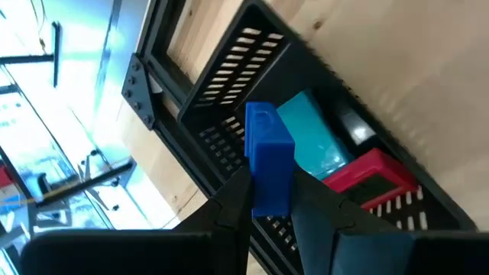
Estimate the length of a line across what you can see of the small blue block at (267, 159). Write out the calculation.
Actual size ≈ 1.7 cm
Edges: (249, 159), (293, 159)
Size in pixels = 293 - 249 = 44 px
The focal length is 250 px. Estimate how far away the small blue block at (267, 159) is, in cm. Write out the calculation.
Distance from the camera = focal length * actual size / size in pixels = 250 * 1.7 / 44 = 9.7 cm
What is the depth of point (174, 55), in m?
0.26
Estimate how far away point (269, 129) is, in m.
0.11
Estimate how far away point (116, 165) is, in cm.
235.4
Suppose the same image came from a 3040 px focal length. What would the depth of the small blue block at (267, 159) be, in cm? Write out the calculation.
Distance from the camera = focal length * actual size / size in pixels = 3040 * 1.7 / 44 = 117.5 cm
